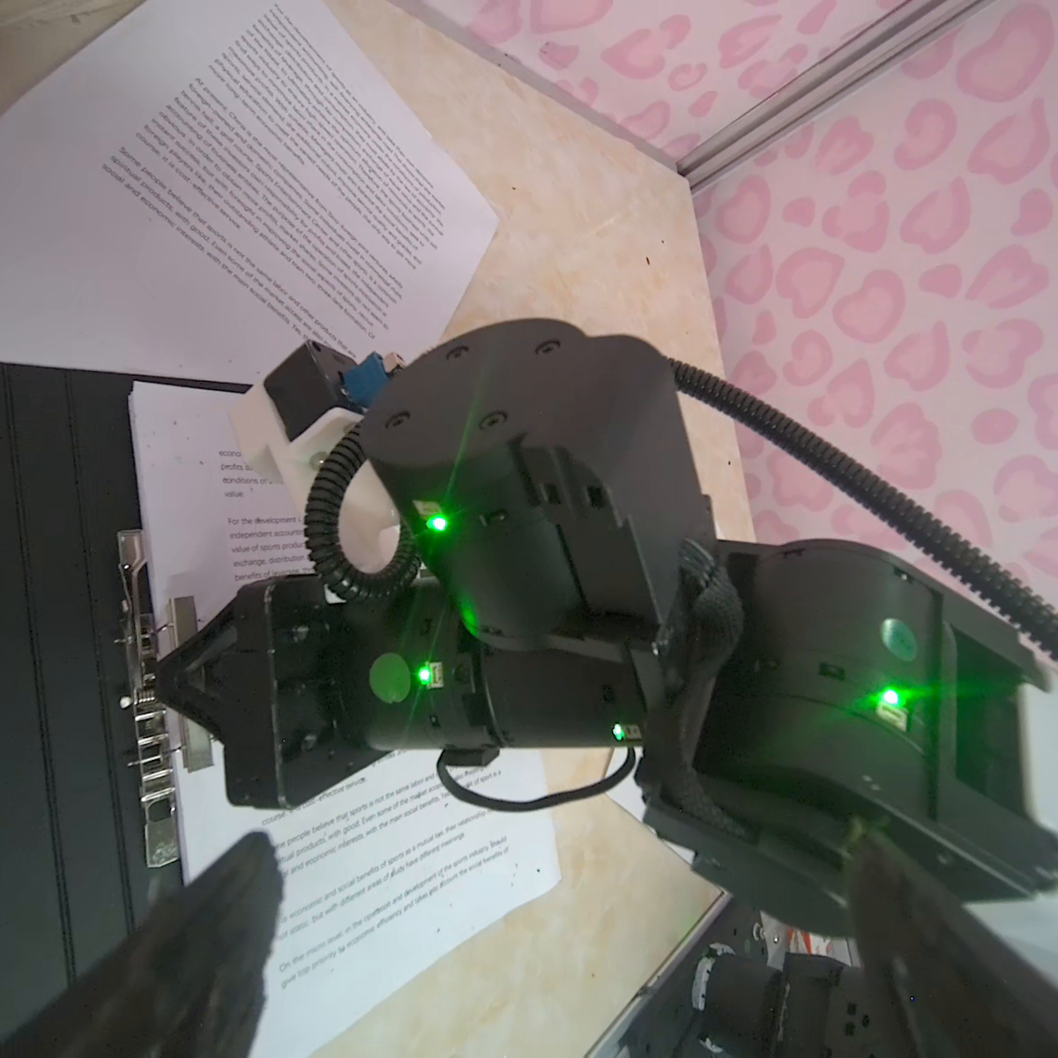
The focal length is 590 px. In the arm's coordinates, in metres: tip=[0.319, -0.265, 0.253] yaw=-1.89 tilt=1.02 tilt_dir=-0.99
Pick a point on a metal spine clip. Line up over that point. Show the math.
Metal spine clip: at (152, 762)
Going straight down, the gripper lands at: (263, 795)
Error right in the picture ≈ 0.001 m
Error up in the picture ≈ 0.001 m
Picture right, in the arm's axes = (cos(yaw), sin(yaw)) = (cos(-1.89), sin(-1.89)) = (-0.314, -0.949)
Picture up, in the arm's axes = (-sin(yaw), cos(yaw)) = (0.949, -0.314)
Move = error right × picture right + error up × picture up = 0.001 × (-0.314, -0.949) + 0.001 × (0.949, -0.314) = (0.001, -0.001) m
Goal = tip + move = (0.319, -0.265) + (0.001, -0.001) = (0.320, -0.266) m
Length of the move = √(0.001² + (-0.001)²) = 0.001 m
Lined up before the move (within 0.02 m)? 0.001 < 0.02, so yes
